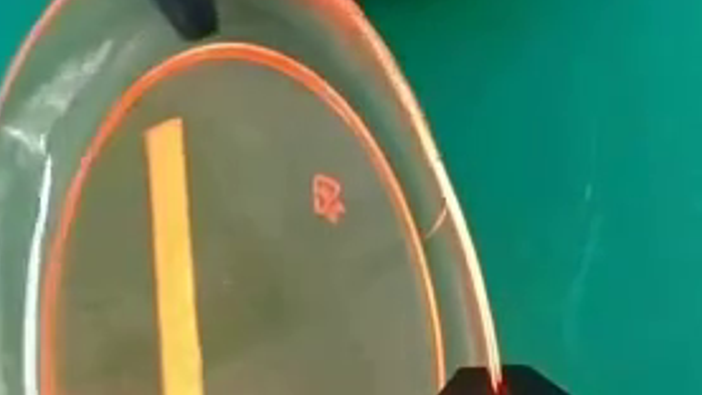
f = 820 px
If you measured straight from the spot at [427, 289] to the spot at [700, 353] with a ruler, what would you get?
Straight line: 99 mm.
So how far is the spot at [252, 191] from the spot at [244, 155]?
Around 7 mm.
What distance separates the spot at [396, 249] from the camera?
Around 137 mm.
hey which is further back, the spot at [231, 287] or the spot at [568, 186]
The spot at [568, 186].
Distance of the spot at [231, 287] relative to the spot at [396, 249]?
Around 38 mm.
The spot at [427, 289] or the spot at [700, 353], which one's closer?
The nearer one is the spot at [427, 289].
